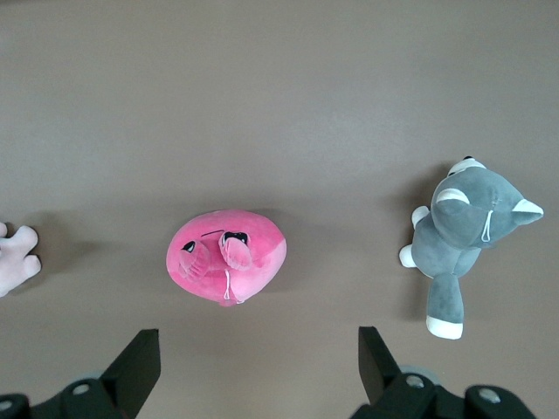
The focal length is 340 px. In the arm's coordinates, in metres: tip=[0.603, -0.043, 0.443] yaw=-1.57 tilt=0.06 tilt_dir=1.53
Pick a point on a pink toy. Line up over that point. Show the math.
Pink toy: pixel (225, 253)
Spot straight below the gripper: (287, 215)
Error right in the picture ≈ -0.075 m
Error up in the picture ≈ -0.026 m
Picture right, in the arm's axes = (cos(yaw), sin(yaw)) = (cos(-1.57), sin(-1.57)) = (0.001, -1.000)
Picture up, in the arm's axes = (-sin(yaw), cos(yaw)) = (1.000, 0.001)
Move = error right × picture right + error up × picture up = -0.075 × (0.001, -1.000) + (-0.026) × (1.000, 0.001) = (-0.026, 0.075) m
Goal = tip + move = (0.603, -0.043) + (-0.026, 0.075) = (0.577, 0.032) m
Length of the move = √((-0.026)² + 0.075²) = 0.079 m
Lined up already (within 0.02 m)? 0.079 ≥ 0.02, so no
